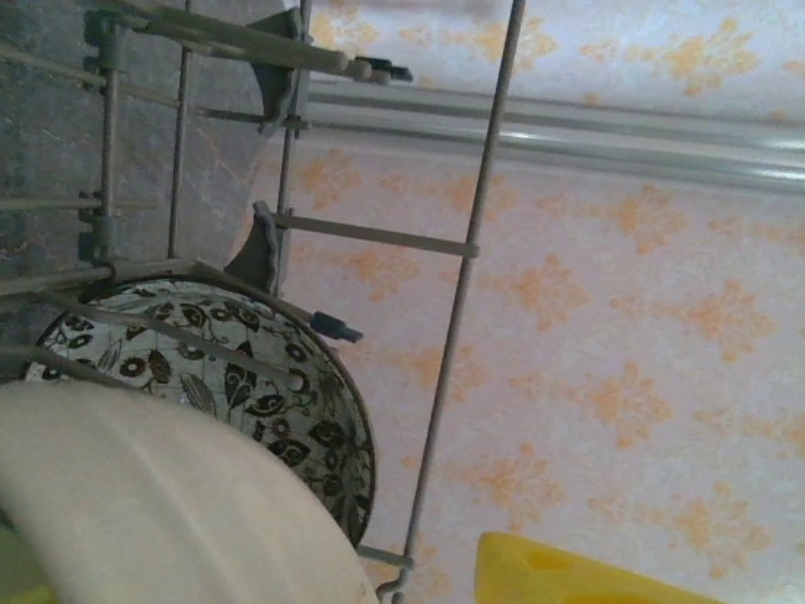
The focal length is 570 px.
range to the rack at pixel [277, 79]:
218 millimetres.
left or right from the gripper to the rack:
Left.
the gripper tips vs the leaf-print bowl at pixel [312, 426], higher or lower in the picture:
Lower.
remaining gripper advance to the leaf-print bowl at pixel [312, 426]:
83 millimetres.
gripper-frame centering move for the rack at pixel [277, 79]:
29 millimetres to the left; 69 millimetres up.
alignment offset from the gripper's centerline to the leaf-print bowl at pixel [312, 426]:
13 millimetres to the left; 30 millimetres down.
